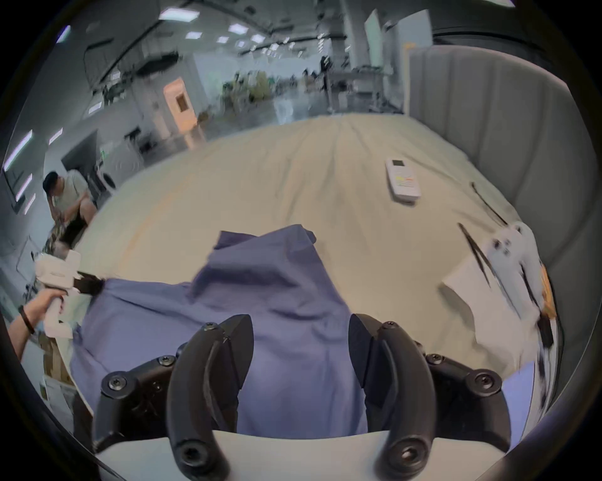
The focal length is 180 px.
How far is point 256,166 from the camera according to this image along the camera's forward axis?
0.408 m

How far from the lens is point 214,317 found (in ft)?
0.646

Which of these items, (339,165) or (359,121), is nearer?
(339,165)

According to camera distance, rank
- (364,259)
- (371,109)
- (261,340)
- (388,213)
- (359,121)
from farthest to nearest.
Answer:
(371,109), (359,121), (388,213), (364,259), (261,340)

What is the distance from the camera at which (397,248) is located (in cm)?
20.8

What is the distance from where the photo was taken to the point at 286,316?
18.5 cm

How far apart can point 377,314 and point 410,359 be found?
0.400 ft

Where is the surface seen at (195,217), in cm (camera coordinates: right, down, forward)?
(-21.7, -4.8, 32.4)

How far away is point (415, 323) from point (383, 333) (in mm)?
120

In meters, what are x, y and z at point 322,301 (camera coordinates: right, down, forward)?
(0.023, 0.066, 0.185)

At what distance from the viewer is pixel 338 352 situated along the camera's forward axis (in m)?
0.151

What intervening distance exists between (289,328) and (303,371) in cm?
4.9

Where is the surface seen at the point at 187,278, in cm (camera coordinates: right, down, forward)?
(-17.4, 5.8, 23.3)

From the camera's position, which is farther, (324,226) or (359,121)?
(359,121)

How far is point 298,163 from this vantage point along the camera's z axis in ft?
1.237

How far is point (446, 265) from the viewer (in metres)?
0.178

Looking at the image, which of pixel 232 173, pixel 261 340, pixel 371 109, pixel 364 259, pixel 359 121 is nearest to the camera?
pixel 261 340

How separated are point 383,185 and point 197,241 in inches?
13.53

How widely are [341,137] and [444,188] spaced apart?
308 millimetres

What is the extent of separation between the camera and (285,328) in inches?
6.95

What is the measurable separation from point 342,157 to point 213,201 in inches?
11.77

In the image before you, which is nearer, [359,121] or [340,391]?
[340,391]

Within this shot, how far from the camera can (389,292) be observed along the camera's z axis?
0.177 m
